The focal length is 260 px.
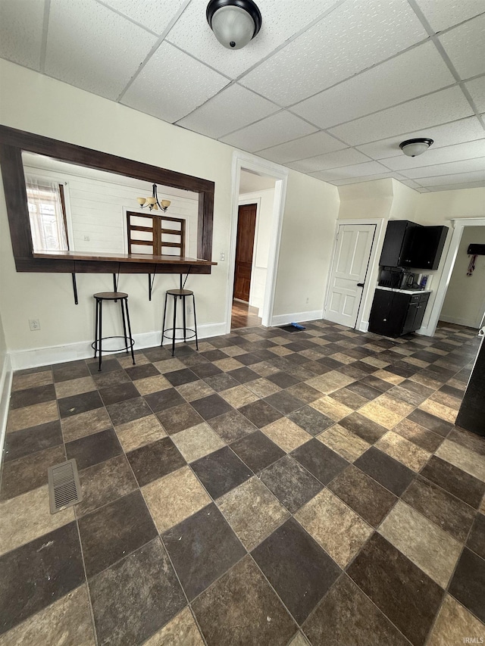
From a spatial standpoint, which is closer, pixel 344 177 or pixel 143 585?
pixel 143 585

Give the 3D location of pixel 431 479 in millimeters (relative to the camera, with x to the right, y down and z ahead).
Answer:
(1288, 1064, 1757)

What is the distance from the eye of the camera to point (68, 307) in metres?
2.84

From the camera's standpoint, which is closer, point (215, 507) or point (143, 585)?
point (143, 585)

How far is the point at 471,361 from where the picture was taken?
3988mm

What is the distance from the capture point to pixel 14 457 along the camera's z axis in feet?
5.49

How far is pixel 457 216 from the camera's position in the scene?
4.63m

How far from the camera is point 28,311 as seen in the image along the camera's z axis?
8.61 feet

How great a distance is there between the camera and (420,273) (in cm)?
521

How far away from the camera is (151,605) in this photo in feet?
3.41

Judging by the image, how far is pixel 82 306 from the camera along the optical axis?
9.61 ft

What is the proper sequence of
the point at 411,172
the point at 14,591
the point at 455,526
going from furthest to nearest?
1. the point at 411,172
2. the point at 455,526
3. the point at 14,591

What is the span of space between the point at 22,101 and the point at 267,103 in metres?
2.17

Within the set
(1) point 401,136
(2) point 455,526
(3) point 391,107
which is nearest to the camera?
(2) point 455,526

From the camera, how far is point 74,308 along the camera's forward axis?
113 inches

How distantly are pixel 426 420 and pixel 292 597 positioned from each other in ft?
6.58

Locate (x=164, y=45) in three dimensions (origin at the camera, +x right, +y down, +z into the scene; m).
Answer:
(-0.55, -1.96, 1.82)

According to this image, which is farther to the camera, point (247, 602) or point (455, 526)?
point (455, 526)

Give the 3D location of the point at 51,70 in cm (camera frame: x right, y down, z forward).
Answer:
(-164, -217, 221)

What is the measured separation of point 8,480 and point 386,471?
7.86ft

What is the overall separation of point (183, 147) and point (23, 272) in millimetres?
2299

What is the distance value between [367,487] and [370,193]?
15.9 ft

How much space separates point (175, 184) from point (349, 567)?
3.78 m
